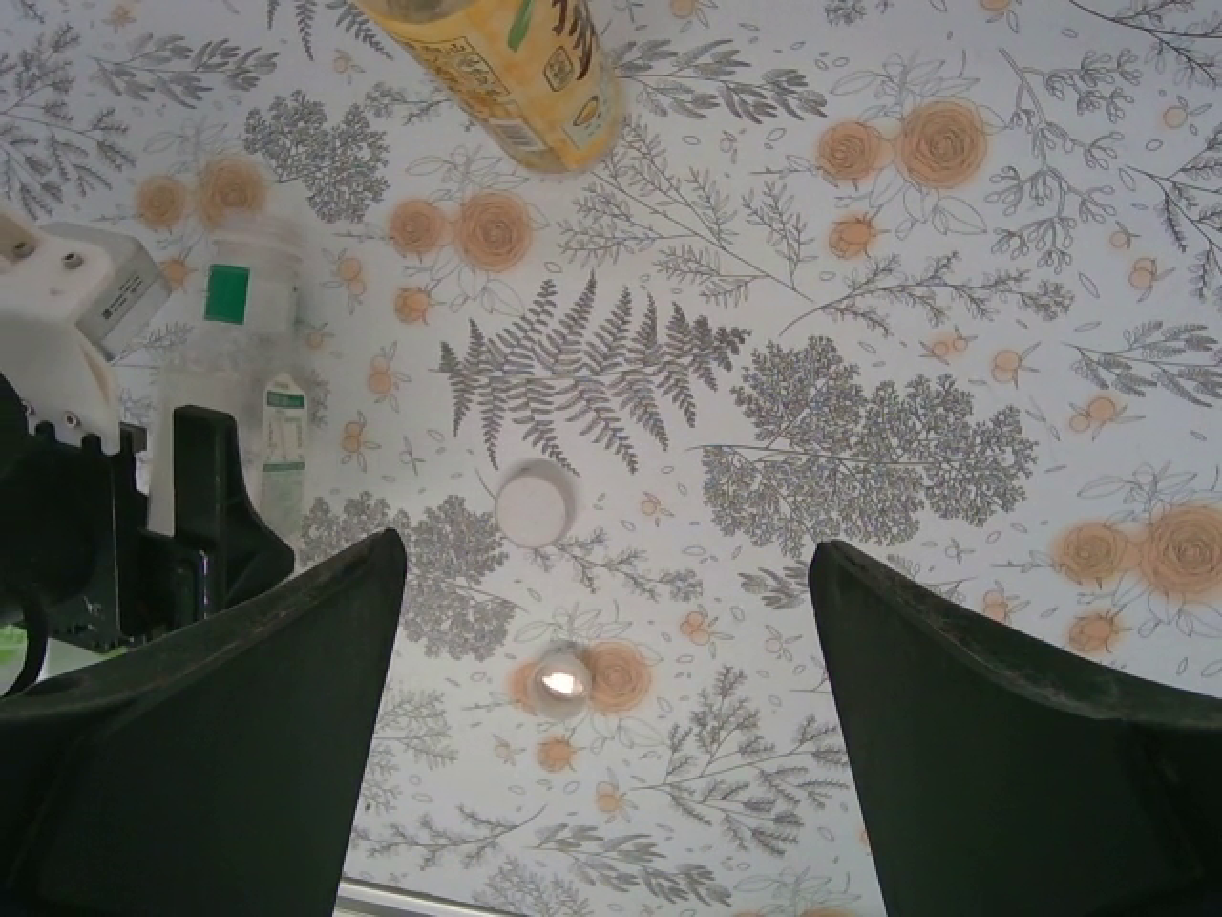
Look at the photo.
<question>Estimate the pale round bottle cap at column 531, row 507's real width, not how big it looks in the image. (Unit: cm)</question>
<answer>~3.7 centimeters</answer>
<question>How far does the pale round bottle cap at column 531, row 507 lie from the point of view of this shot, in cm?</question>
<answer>~38.0 centimeters</answer>
